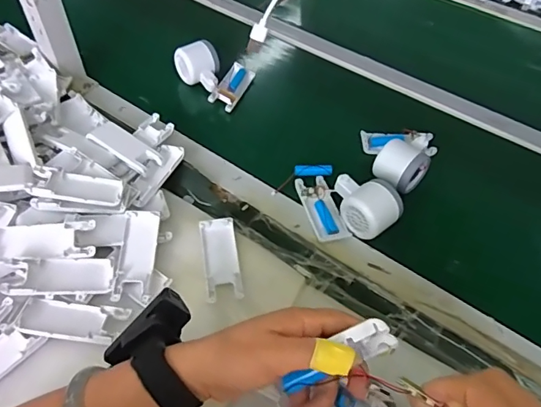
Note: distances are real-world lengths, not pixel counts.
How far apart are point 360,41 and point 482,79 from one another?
28.0 cm

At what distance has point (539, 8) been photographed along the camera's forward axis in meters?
0.899

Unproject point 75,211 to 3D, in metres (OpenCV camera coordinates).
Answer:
(-0.222, 0.009, 0.527)

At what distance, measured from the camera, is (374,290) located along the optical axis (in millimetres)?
516

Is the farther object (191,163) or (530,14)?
(530,14)

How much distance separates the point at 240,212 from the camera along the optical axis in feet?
1.894

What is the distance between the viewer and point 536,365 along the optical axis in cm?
46.7

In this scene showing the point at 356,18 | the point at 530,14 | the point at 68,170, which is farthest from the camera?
the point at 356,18

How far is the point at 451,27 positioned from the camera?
921mm

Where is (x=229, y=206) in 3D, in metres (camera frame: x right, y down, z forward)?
(-0.051, 0.003, 0.583)

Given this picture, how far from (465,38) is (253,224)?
2.072 feet

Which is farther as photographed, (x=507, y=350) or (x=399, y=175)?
(x=399, y=175)

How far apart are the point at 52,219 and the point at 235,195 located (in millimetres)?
217

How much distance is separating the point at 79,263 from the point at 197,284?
0.127 m

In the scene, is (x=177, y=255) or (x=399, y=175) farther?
(x=399, y=175)

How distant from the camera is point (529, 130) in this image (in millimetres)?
778

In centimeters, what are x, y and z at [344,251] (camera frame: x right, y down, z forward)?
(8.7, 5.6, 54.3)

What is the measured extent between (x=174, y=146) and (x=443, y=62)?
2.029ft

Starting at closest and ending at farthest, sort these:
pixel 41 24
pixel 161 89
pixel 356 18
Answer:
pixel 41 24, pixel 161 89, pixel 356 18

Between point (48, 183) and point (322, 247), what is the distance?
12.78 inches

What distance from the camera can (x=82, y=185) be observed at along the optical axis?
54.3 centimetres

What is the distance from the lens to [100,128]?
2.048 feet

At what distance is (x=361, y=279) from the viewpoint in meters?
0.524
